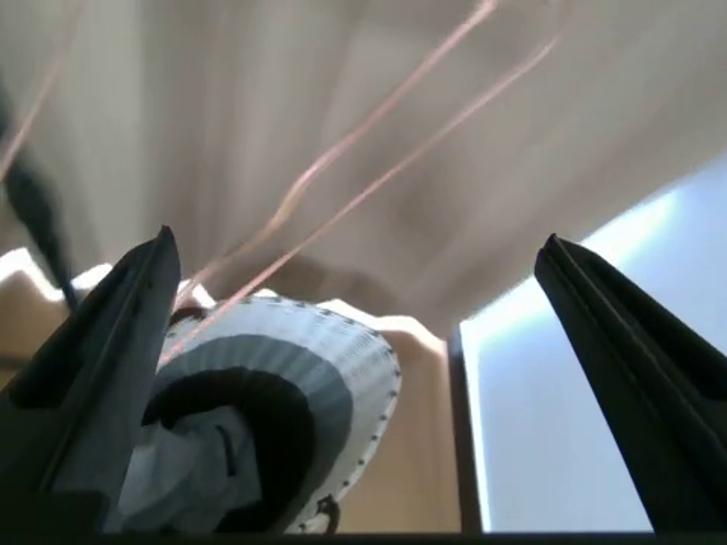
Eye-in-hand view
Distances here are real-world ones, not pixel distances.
Prompt: What's the as-the-crow-flies distance from pixel column 414, row 317 to pixel column 524, row 162?
Response: 56 centimeters

Prompt: What's the as-the-crow-flies distance from pixel column 127, row 99 to pixel column 271, row 200?
Response: 30 centimeters

Prompt: What's the as-the-crow-flies distance from pixel column 547, row 323 to pixel column 430, row 347?
Response: 35 centimeters

Prompt: Is pixel column 430, row 347 nearer than 70 centimeters to the camera or not?
Response: no

Prompt: What depth does the camera see pixel column 271, row 200 at?
Response: 83 centimeters

Prompt: closer to camera: pixel column 547, row 323 or pixel column 524, row 162?
Response: pixel column 524, row 162

Prompt: distance from camera to pixel column 127, row 99?
Response: 58 centimeters

